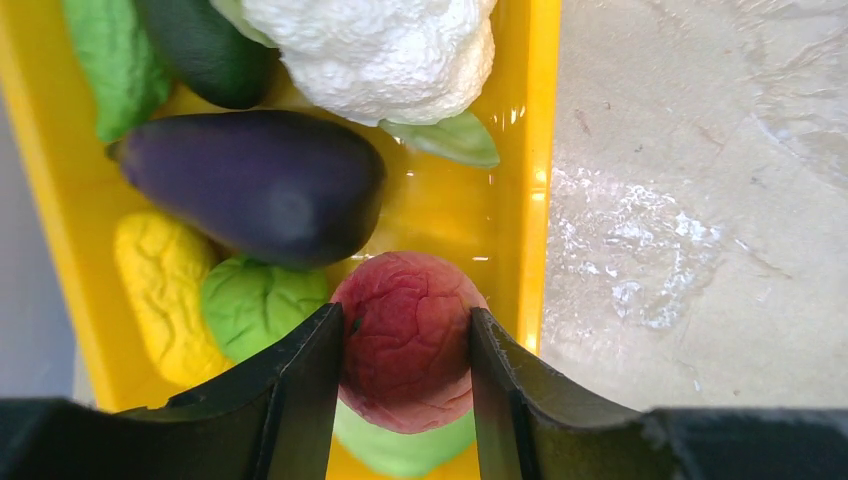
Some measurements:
Q: which one is more distant the orange ball at (405, 370) or the white cauliflower at (385, 45)
A: the white cauliflower
B: the orange ball
A: A
Q: The dark purple eggplant at (255, 185): how wide?
A: 13.0 cm
B: 6.7 cm
C: 25.3 cm
D: 49.2 cm
A: B
Q: What does the dark purple eggplant at (255, 185) measure lengthwise?
A: 14.0 cm
B: 29.4 cm
A: A
Q: what depth is the yellow bin at (533, 150) at
A: 9.4 cm
B: 18.7 cm
C: 37.2 cm
D: 74.2 cm
A: B
